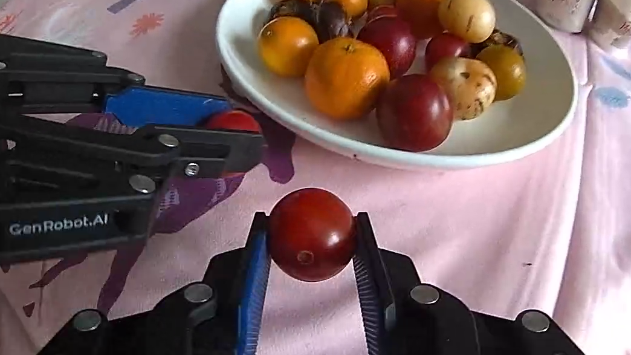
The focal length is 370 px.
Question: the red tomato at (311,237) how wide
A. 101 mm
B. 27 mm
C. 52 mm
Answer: B. 27 mm

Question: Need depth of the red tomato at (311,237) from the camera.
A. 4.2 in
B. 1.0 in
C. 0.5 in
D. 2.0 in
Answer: A. 4.2 in

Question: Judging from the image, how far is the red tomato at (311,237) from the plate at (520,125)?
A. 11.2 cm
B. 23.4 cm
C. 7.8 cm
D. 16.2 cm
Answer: D. 16.2 cm

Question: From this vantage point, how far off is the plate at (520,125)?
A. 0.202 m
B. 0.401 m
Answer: A. 0.202 m

